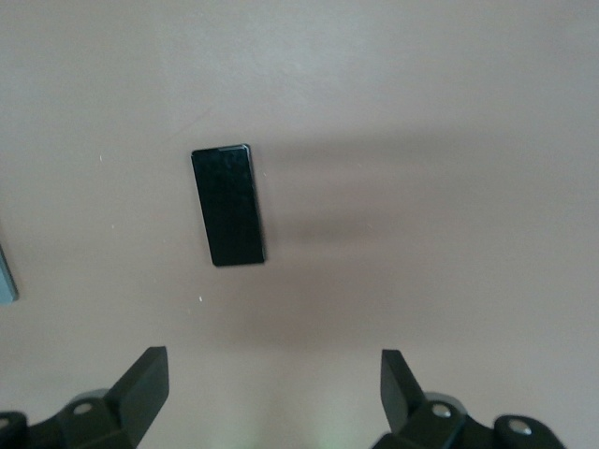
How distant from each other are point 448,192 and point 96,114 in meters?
0.445

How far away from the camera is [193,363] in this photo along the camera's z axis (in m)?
0.553

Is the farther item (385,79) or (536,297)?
(536,297)

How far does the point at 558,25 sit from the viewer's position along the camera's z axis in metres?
0.391

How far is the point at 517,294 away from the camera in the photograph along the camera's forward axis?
49.5 centimetres

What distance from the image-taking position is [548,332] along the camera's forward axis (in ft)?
1.678

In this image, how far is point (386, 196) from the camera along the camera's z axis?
1.505 feet

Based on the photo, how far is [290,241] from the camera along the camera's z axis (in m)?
0.483

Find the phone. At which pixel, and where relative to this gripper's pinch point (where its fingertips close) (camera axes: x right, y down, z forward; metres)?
(228, 206), offset (-0.083, -0.085, 0.300)

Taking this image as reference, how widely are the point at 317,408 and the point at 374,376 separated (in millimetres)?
108

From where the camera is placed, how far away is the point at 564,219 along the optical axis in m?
0.459

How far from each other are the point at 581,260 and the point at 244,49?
50.5 centimetres

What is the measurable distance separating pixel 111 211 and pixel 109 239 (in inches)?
1.63

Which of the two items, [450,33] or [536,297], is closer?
[450,33]

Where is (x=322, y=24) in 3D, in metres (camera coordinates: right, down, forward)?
(0.023, -0.223, 0.399)

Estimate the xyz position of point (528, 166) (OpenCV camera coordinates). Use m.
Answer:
(0.277, -0.072, 0.440)

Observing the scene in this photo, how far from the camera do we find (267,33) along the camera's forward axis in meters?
0.404

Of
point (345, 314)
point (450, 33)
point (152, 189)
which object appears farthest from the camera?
point (345, 314)
